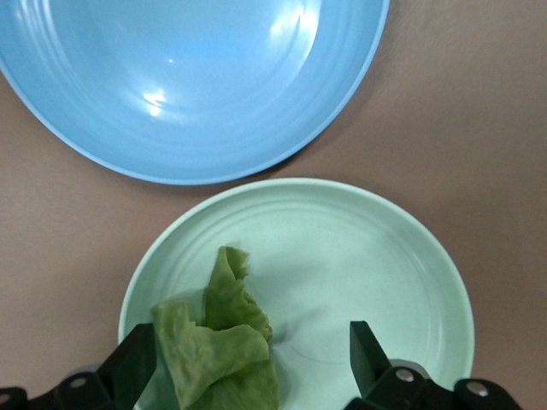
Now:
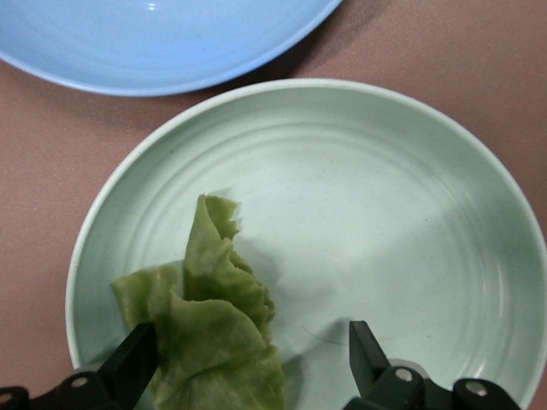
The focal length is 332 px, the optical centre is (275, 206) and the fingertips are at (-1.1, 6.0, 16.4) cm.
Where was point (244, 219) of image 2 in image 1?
[252, 265]
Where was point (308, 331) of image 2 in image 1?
[296, 351]
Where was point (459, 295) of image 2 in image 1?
[412, 328]
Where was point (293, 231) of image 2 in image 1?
[288, 276]
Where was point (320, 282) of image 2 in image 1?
[307, 314]
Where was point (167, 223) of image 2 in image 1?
[192, 266]
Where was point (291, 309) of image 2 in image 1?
[284, 333]
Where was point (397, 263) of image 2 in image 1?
[366, 303]
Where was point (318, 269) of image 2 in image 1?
[306, 305]
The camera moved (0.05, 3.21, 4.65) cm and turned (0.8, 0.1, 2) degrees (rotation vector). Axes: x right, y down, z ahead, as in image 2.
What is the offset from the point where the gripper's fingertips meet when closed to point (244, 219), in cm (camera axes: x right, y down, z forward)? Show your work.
Match in image 1: (252, 265)
Lens distortion: small
Without the rotation = (252, 265) rotated by (-0.8, -0.1, -2) degrees = (254, 271)
Shift in y = 271 − 219 = 52 px
Pixels from centre = 271 − 206 = 65 px
Depth = (focal length × move down − pixels from centre × move ahead) ÷ shift = (332 × 3.21 − 65 × 4.65) ÷ 52 = (1065.72 − 302.25) ÷ 52 = 763.47 ÷ 52 = 14.7 cm
Right of the camera = (x − centre x) × depth ÷ focal length = (244 − 275) × 14.7 ÷ 332 = -1.4 cm
Down from the camera = (y − centre y) × depth ÷ focal length = (219 − 206) × 14.7 ÷ 332 = 0.6 cm
From the fingertips = (right, down, depth) − fingertips = (-1.4, 0.6, 14.7) − (-1.1, 6.0, 16.4) = (-0.3, -5.4, -1.7) cm
If I closed now, would that point be between the fingertips? no
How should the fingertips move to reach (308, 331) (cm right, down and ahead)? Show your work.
Match in image 1: (296, 351)
Lens distortion: small
Without the rotation = (296, 351) rotated by (-0.8, -0.1, -2) degrees = (301, 356)
Shift in y = 356 − 331 = 25 px
Pixels from centre = 356 − 206 = 150 px
Depth = (focal length × move down − pixels from centre × move ahead) ÷ shift = (332 × 3.21 − 150 × 4.65) ÷ 25 = (1065.72 − 697.5) ÷ 25 = 368.22 ÷ 25 = 14.7 cm
Right of the camera = (x − centre x) × depth ÷ focal length = (308 − 275) × 14.7 ÷ 332 = 1.5 cm
Down from the camera = (y − centre y) × depth ÷ focal length = (331 − 206) × 14.7 ÷ 332 = 5.5 cm
From the fingertips = (right, down, depth) − fingertips = (1.5, 5.5, 14.7) − (-1.1, 6.0, 16.4) = (2.6, -0.5, -1.7) cm
If I closed now, would that point be between the fingertips? maybe
